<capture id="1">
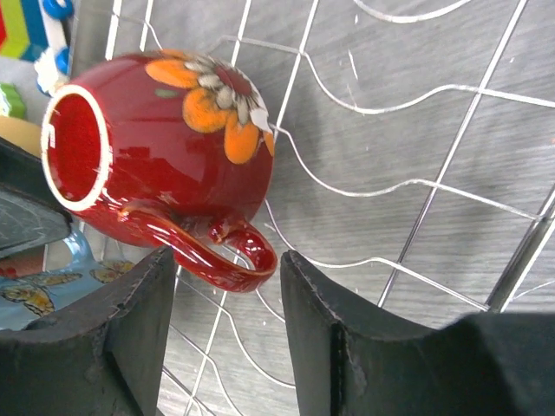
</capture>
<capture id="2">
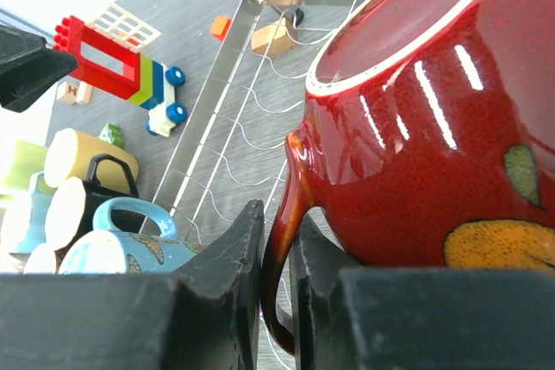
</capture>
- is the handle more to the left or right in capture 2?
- left
